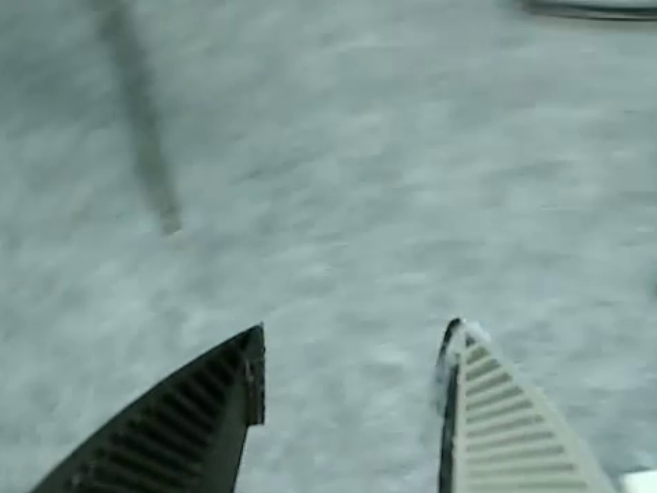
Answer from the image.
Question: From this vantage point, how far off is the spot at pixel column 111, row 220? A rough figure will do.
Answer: About 19 cm.

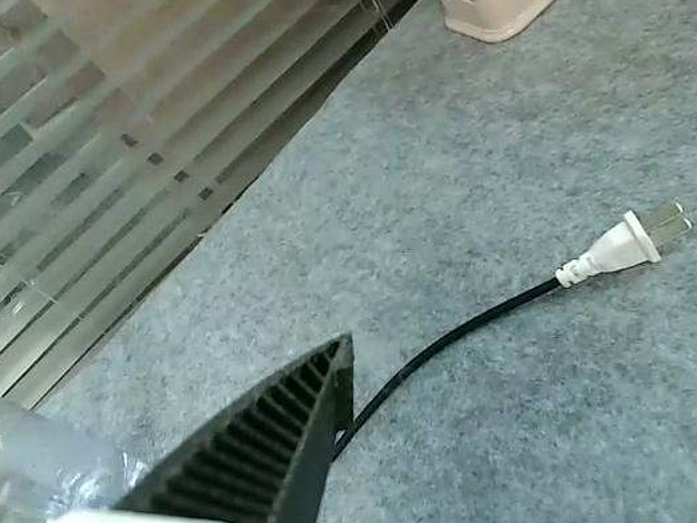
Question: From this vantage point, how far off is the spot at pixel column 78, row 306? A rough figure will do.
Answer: About 43 cm.

